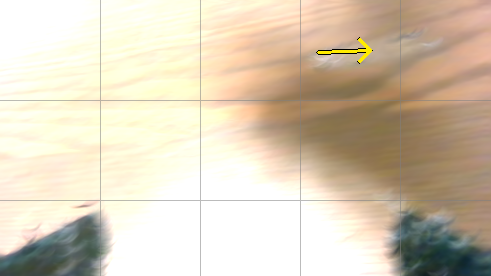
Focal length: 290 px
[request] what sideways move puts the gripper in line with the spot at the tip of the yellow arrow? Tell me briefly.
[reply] Probably 9.2cm right.
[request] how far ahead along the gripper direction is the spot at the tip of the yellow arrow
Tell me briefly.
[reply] 14.4cm from the fingertips.
